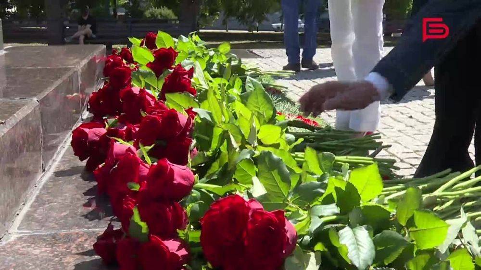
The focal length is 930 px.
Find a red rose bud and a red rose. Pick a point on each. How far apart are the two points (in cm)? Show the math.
Red rose bud: at (167, 182), depth ≈ 114.7 cm
Red rose: at (167, 134), depth ≈ 131.1 cm
Gap in the image plane ≈ 6.0 cm
Depth gap = 131.1 - 114.7 = 16.4 cm
Distance = √(gap in the image plane² + depth gap²) = √(6.0² + 16.4²) = 17.5 cm
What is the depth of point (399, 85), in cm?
146.5
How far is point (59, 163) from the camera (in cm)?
185.1
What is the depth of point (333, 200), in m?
1.215
